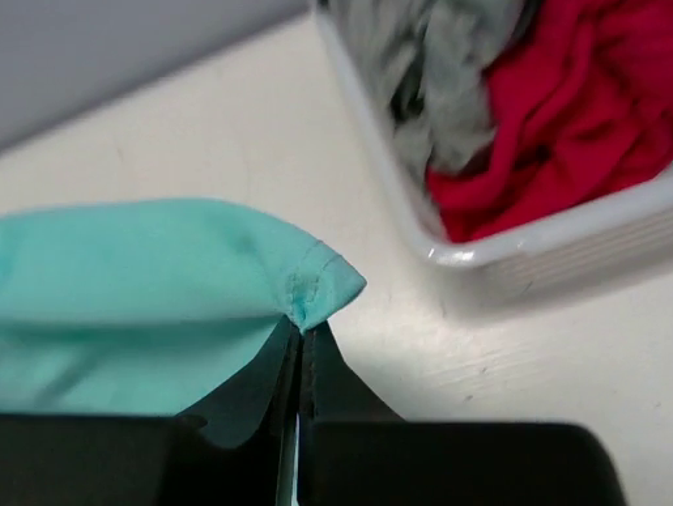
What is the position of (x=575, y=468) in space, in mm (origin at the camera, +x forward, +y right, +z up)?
(32, 15, -14)

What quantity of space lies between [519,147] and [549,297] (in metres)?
0.11

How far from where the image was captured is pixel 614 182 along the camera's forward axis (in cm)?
36.0

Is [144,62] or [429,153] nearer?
[429,153]

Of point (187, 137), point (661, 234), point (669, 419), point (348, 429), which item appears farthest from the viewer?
point (187, 137)

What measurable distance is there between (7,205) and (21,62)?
0.16 m

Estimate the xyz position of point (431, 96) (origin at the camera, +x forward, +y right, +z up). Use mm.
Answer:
(349, 64, 105)

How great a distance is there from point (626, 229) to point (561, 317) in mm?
81

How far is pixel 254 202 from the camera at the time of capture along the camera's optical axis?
46.9 cm

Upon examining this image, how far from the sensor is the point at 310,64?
50.1 cm

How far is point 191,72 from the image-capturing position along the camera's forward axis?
21.26 inches

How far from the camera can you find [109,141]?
541 mm

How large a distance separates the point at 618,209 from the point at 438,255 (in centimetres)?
9.9

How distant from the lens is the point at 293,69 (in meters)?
0.50

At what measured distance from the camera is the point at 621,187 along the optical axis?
1.175ft

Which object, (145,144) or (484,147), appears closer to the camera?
(484,147)

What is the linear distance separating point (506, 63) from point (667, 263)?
180mm

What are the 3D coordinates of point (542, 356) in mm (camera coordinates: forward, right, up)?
(362, 147, -73)

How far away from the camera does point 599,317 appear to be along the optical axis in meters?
0.36

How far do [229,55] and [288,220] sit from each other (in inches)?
8.06

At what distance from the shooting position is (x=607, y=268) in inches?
14.58

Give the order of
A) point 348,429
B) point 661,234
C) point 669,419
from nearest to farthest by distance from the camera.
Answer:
point 348,429 < point 669,419 < point 661,234

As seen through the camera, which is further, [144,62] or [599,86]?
[144,62]
